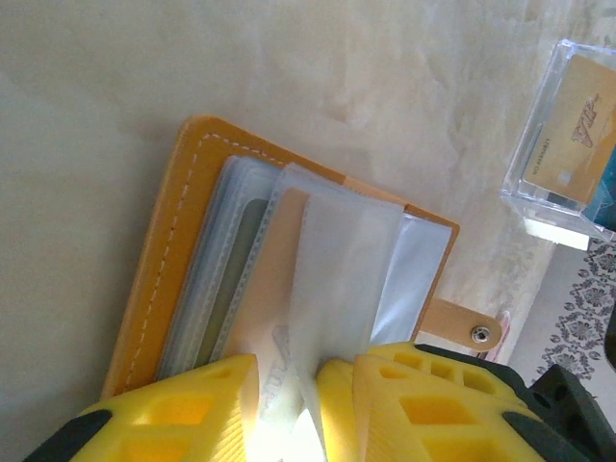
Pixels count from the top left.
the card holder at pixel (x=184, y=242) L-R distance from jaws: 0.9 in to the left
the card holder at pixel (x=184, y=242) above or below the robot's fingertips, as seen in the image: above
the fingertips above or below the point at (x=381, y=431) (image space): above
